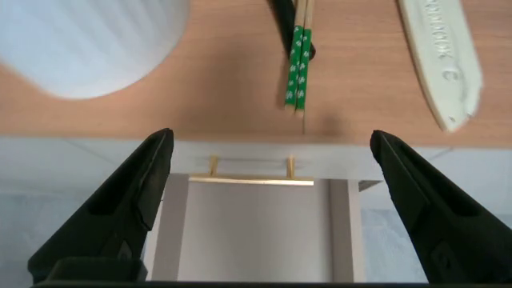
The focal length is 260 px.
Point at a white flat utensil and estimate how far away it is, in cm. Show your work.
Position in the image: (440, 65)
Edge pixels: (415, 69), (475, 50)
Size in the image = sqrt((475 - 415)^2 + (69 - 50)^2) = 63 px
Real size ≈ 4.6 cm
Distance from the camera = focal length * real size / size in the image = 260 * 4.6 / 63 = 19.0 cm
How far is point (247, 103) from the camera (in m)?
0.214
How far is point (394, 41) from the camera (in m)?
0.222
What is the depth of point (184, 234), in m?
0.565
